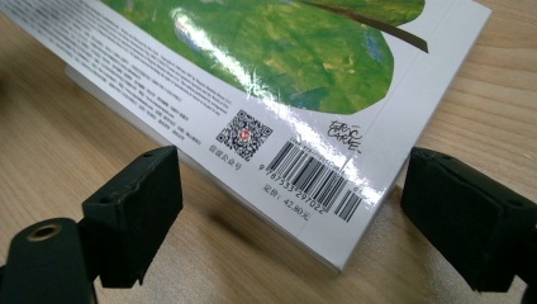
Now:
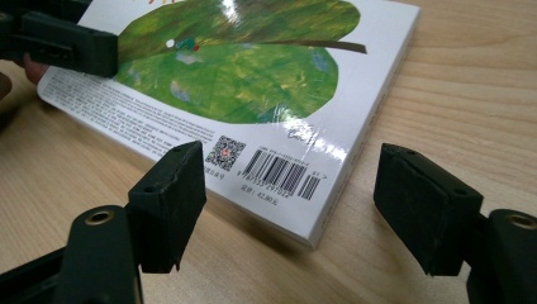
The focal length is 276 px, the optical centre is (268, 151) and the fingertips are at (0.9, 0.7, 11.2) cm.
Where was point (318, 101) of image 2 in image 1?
[368, 97]
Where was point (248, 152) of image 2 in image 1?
[276, 142]
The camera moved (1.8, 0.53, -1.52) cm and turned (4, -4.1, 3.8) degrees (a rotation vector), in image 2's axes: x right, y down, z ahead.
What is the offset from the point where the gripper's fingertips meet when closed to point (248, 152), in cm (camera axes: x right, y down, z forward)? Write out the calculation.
Same point in image 1: (276, 142)
Lens distortion: small
Corrected for the turn = (276, 142) rotated by (-4, 4.1, -3.8) degrees = (296, 160)
Disparity in x = 296 - 248 = 48 px
Pixels from centre = 296 - 268 = 28 px
Depth = (focal length * move right - pixels from centre * move ahead) / disparity = (276 * 1.8 - 28 * (-1.52)) / 48 = (496.8 - (-42.56)) / 48 = 539.36 / 48 = 11.2 cm
Right of the camera = (x - centre x) * depth / focal length = (248 - 268) * 11.2 / 276 = -0.8 cm
Down from the camera = (y - centre y) * depth / focal length = (152 - 151) * 11.2 / 276 = 0.0 cm
Offset = (right, down, depth) - fingertips = (-0.8, 0.0, 11.2) - (0.9, 0.7, 11.2) = (-1.7, -0.7, 0.0) cm
If I closed now, would that point be between the fingertips? yes
